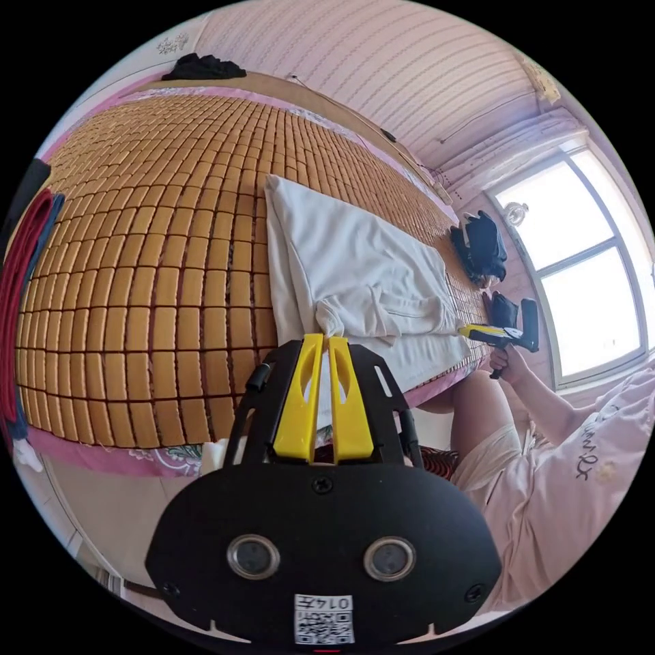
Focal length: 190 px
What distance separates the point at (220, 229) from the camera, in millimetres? Around 161 millimetres.
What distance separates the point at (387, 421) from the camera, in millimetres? Around 69 millimetres.
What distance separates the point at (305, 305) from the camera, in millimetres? Around 173 millimetres.
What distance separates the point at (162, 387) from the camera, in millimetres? Around 110 millimetres.
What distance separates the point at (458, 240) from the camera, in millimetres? Around 619 millimetres.
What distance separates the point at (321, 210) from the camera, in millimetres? Around 233 millimetres.
